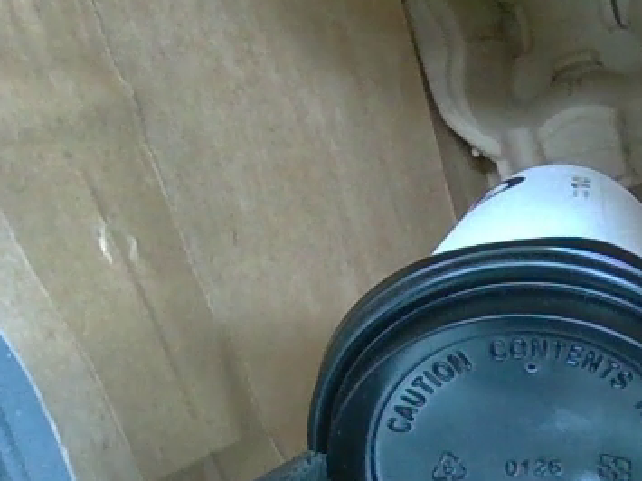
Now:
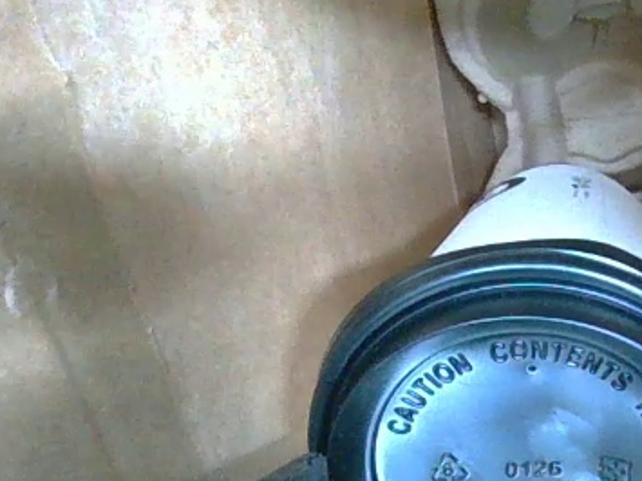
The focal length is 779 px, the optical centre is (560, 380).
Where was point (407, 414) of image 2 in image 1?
moved
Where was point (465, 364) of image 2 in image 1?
moved
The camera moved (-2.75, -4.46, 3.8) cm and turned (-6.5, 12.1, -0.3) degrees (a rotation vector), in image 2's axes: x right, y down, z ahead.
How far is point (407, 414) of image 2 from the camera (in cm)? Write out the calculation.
Match in image 1: it moved, so can't triangulate
Estimated depth: about 13.6 cm
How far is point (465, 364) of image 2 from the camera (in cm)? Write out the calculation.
Match in image 1: it moved, so can't triangulate
Estimated depth: about 13.1 cm
